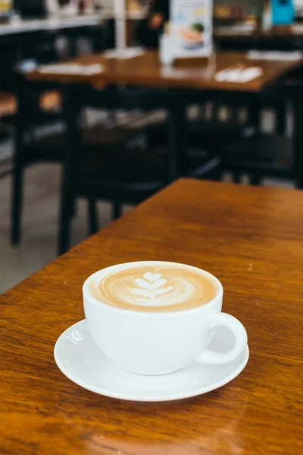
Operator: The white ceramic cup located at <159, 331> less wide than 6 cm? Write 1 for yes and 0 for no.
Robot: 0
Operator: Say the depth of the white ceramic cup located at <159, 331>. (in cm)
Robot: Approx. 75.4 cm
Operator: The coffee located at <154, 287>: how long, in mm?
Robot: Approx. 107 mm
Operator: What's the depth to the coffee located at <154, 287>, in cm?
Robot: Approx. 78.6 cm
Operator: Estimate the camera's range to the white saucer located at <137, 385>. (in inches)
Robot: Approx. 30.0 in
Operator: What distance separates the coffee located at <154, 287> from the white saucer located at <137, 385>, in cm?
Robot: Approx. 8.3 cm
